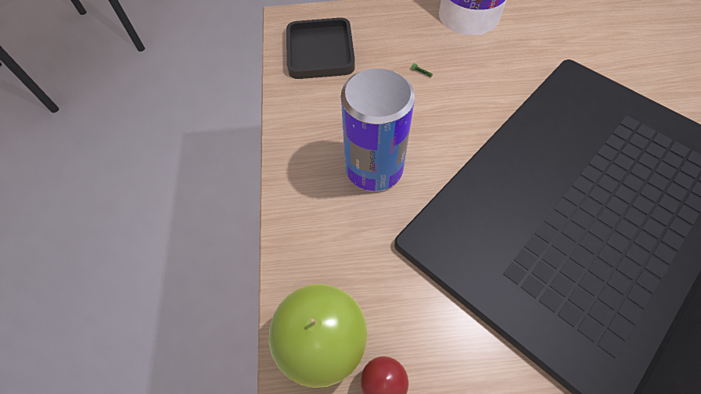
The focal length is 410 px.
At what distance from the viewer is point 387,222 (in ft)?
1.42

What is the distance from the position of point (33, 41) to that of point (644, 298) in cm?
209.3

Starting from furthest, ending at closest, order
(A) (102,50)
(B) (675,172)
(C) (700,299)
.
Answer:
(A) (102,50) > (B) (675,172) > (C) (700,299)

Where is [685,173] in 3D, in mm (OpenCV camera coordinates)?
(361, -26, 439)

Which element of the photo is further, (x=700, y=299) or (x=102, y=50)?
(x=102, y=50)

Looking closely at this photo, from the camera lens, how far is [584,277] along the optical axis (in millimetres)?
384

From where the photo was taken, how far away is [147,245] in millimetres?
1164

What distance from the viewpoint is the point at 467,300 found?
37.7 cm

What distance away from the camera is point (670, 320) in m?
0.36

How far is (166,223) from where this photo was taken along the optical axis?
1.20 m

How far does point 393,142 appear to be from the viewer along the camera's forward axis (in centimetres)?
37.6

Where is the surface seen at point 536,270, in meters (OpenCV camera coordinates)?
(0.177, 0.070, 0.388)

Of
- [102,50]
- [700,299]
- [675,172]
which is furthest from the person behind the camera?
[102,50]

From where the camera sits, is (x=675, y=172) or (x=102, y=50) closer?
(x=675, y=172)

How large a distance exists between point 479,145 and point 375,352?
0.27m

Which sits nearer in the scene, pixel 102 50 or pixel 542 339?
pixel 542 339

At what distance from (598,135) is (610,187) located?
7.0cm

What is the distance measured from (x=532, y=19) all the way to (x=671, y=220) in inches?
13.22

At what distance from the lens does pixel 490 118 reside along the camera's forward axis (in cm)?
49.9

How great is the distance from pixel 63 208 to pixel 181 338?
0.58 meters

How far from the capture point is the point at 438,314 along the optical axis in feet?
1.26

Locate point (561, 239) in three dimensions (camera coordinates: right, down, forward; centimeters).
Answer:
(20.9, 4.2, 40.4)

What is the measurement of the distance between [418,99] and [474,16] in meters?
0.15
